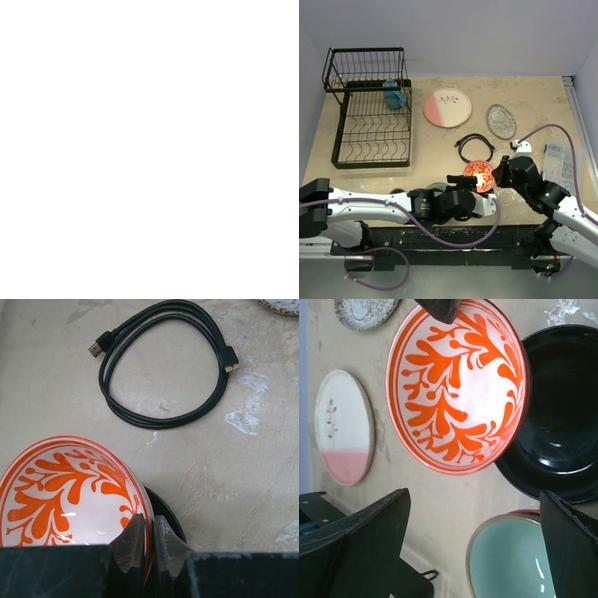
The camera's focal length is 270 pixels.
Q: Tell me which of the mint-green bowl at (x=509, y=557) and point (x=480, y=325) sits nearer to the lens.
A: point (x=480, y=325)
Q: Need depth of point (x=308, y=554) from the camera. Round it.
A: 0.07 meters
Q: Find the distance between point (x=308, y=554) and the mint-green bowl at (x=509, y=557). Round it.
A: 0.19 meters
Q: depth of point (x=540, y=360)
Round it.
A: 0.23 meters
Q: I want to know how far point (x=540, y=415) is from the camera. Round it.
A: 0.24 meters
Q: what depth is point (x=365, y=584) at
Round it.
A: 0.10 meters
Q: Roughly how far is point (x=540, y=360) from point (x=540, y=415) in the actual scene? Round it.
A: 0.05 meters
